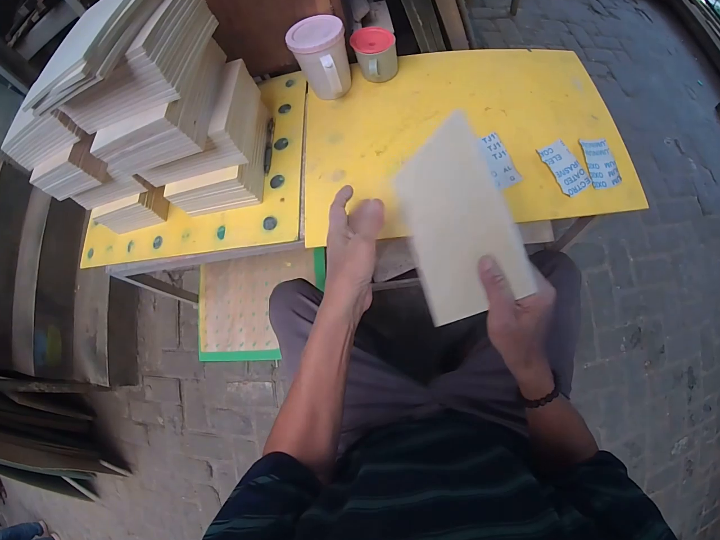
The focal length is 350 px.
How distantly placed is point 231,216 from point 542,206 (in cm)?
52.0

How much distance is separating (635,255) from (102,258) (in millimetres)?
1571

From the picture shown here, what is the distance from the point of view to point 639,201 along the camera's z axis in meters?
0.451

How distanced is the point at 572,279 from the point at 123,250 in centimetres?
88.6

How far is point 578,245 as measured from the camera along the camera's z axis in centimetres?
99.2

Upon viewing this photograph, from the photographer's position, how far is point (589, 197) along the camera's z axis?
1.530 feet

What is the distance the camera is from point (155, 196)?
57.4cm

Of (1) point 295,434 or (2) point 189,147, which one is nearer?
(1) point 295,434

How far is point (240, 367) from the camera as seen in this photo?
1087 millimetres

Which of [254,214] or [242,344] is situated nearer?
[254,214]

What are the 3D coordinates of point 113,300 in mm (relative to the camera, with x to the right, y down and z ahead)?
(-915, 128, 1044)

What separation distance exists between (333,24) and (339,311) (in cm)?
46.4

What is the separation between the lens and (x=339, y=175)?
555 millimetres

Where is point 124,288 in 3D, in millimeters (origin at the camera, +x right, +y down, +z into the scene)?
(-876, 81, 1070)

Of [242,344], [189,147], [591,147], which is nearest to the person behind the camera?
[189,147]

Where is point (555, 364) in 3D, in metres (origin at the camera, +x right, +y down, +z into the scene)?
(0.328, 0.166, 0.502)

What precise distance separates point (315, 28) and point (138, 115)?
32.7 cm

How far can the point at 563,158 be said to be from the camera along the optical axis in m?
0.488

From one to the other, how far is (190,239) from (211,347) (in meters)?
0.426

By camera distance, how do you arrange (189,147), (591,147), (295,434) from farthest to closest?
(591,147)
(189,147)
(295,434)

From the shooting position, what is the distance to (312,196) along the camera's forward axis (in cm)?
55.4

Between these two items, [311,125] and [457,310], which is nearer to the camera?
[457,310]

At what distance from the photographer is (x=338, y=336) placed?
0.369 meters
